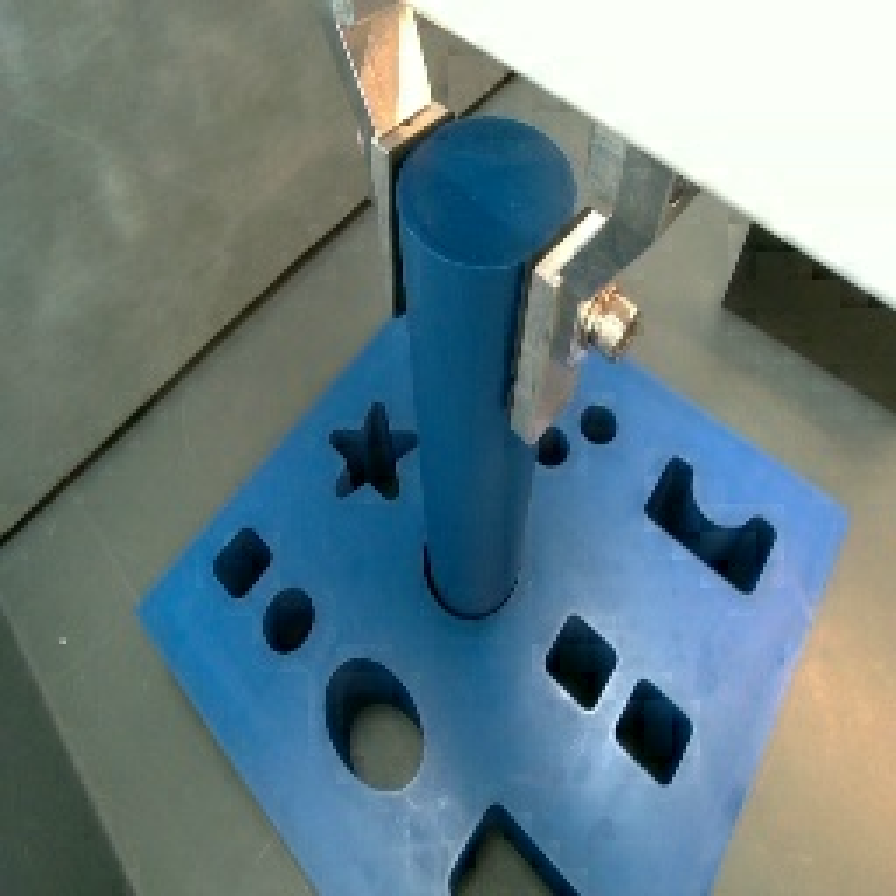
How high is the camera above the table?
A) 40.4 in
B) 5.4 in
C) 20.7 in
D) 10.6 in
D) 10.6 in
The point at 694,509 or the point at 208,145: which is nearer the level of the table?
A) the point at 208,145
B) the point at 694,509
B) the point at 694,509
